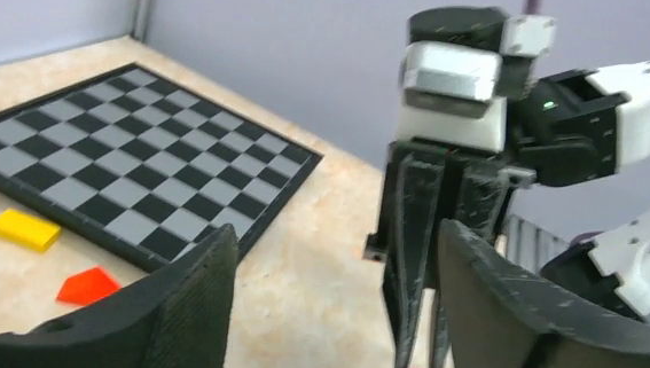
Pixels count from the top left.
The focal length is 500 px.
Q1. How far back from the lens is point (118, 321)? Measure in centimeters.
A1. Estimated at 8.0 centimeters.

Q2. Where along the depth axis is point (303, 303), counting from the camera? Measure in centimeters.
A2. About 50.3 centimeters.

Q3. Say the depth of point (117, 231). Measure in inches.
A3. Around 18.4 inches.

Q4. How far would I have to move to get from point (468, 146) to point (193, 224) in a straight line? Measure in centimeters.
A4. About 32.6 centimeters.

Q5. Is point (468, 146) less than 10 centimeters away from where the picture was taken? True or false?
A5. false

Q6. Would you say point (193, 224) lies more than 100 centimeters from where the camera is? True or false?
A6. false

